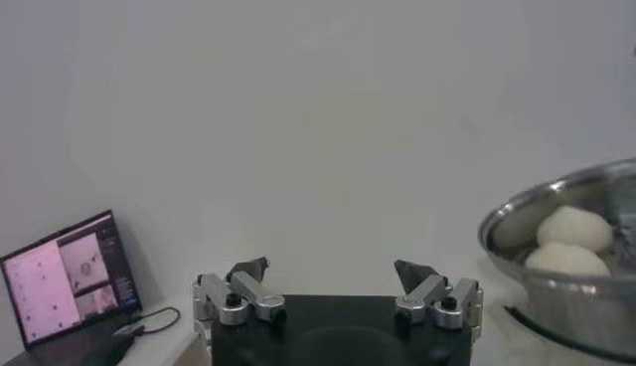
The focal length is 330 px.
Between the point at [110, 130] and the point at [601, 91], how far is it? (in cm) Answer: 104.5
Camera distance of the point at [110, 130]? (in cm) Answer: 78.8
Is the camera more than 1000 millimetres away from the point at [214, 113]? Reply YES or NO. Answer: NO
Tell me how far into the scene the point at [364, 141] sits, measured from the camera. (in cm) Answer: 68.9
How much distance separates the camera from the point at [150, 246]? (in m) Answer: 0.805
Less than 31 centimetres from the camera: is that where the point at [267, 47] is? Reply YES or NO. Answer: NO
